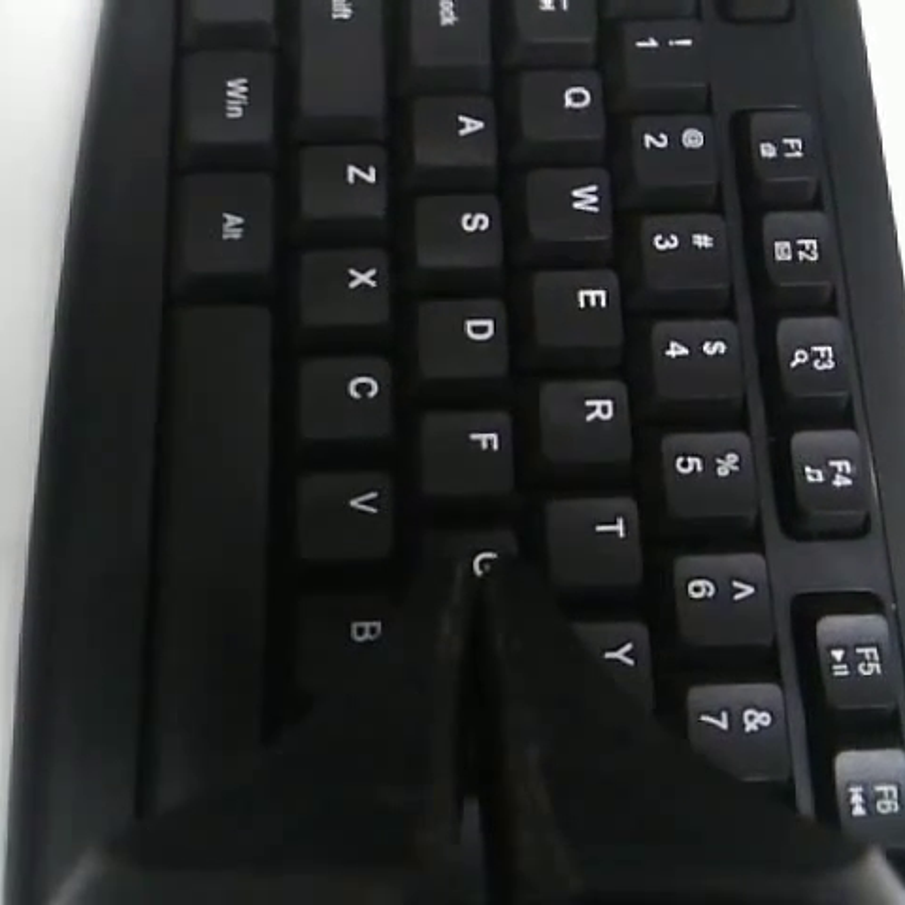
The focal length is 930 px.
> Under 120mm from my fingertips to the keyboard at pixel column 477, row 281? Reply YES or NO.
YES
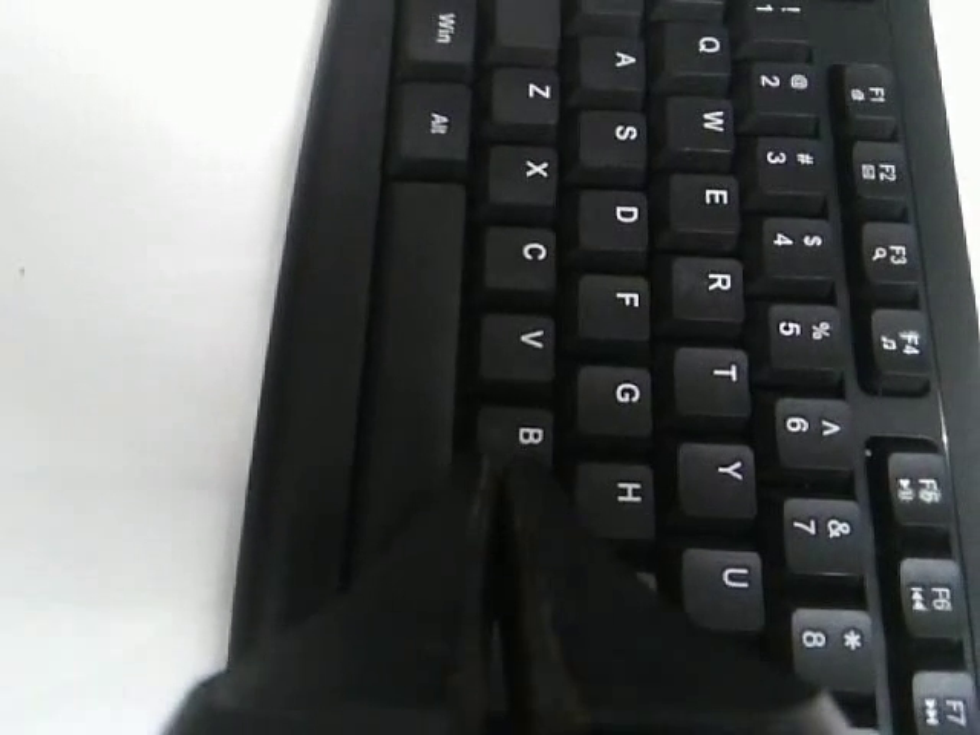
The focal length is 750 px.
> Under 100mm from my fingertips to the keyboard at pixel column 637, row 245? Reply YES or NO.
YES
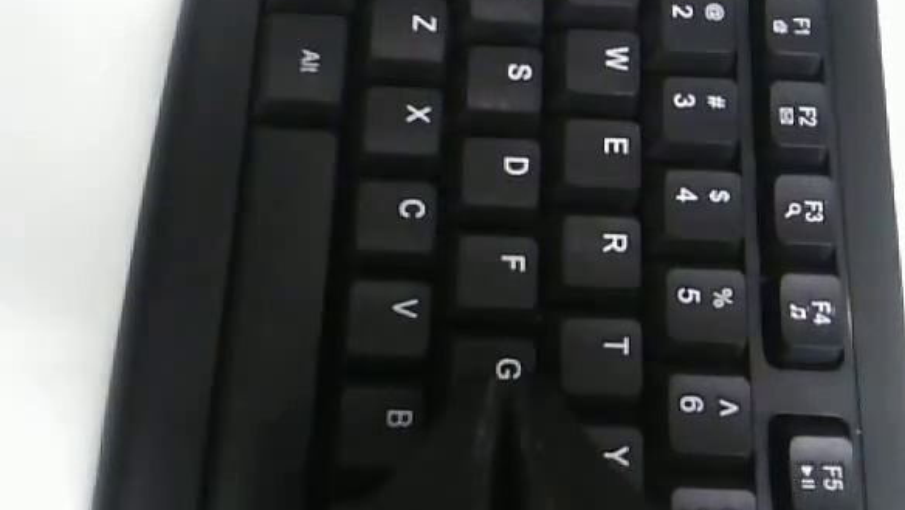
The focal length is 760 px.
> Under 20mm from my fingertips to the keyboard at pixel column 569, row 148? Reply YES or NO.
NO
